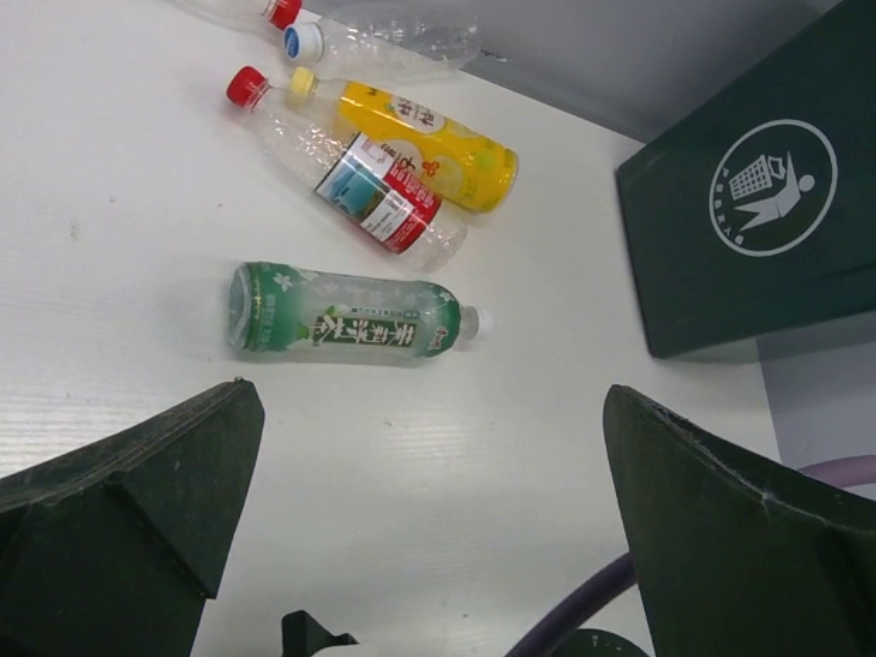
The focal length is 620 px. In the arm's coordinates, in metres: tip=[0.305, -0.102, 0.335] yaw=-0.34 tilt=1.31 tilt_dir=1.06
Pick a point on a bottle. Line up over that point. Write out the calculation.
Bottle: at (355, 174)
Going straight down, the gripper lands at: (177, 496)
Offset right in the picture: about 0.085 m
Offset up in the picture: about 0.254 m
Picture right, in the arm's axes = (cos(yaw), sin(yaw)) = (cos(-0.34), sin(-0.34)) = (0.943, -0.333)
Picture up, in the arm's axes = (-sin(yaw), cos(yaw)) = (0.333, 0.943)
Move = offset right * picture right + offset up * picture up = 0.085 * (0.943, -0.333) + 0.254 * (0.333, 0.943) = (0.165, 0.211) m
Target = tip + move = (0.305, -0.102) + (0.165, 0.211) = (0.470, 0.109) m
Distance to move = sqrt(0.165^2 + 0.211^2) = 0.268 m
Lined up before the move (within 0.02 m)? 0.268 >= 0.02, so no
